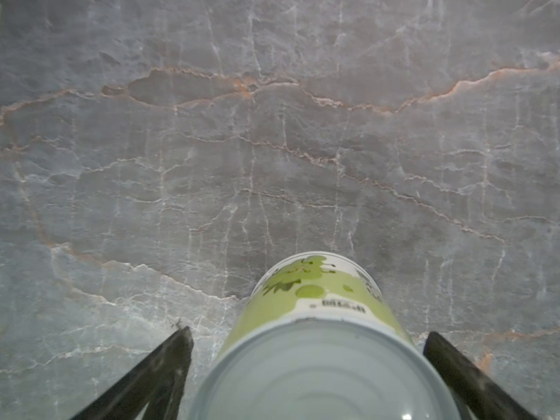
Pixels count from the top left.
The range from the camera to pixel 48,195 is 135 mm.
Going straight from pixel 324,245 to pixel 347,155 covers 44 mm.
Pixel 102,364 is at a depth of 139 mm.
